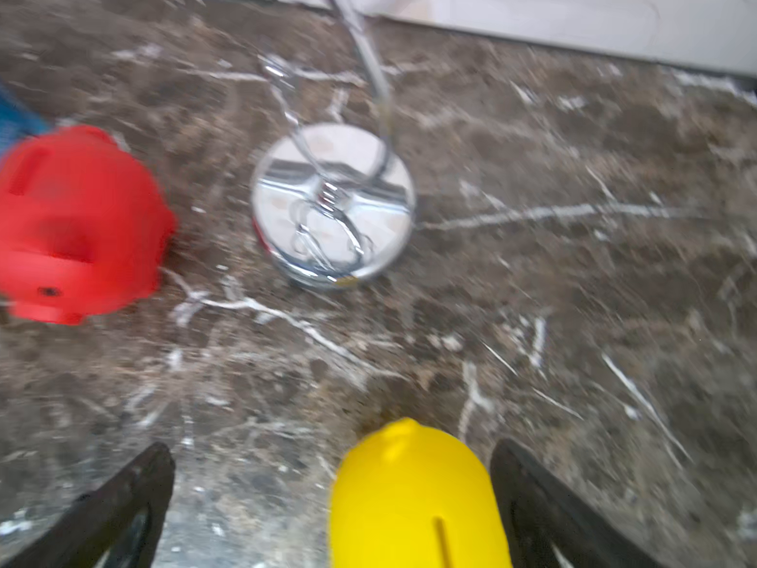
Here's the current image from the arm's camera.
> relative position of the red piggy bank wrt fingertips in gripper coords
In cm, please.
15.0 cm to the left, 3.1 cm up, 11.2 cm forward
